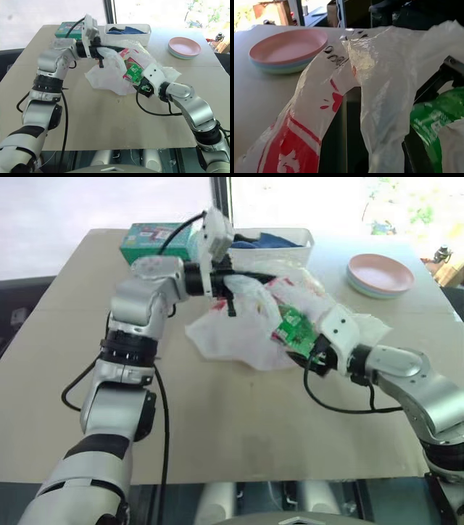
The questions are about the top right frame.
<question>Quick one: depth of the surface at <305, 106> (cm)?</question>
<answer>11.7 cm or so.</answer>
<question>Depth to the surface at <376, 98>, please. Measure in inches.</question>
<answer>2.8 in, roughly.</answer>
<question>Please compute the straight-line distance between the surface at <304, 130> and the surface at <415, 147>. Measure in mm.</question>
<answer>Approximately 65 mm.</answer>
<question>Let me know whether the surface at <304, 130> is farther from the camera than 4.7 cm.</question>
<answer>Yes</answer>
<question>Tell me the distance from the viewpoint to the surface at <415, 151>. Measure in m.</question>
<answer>0.061 m, roughly.</answer>
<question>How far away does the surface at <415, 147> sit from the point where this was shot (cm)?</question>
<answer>The camera is 6.2 cm from the surface at <415, 147>.</answer>
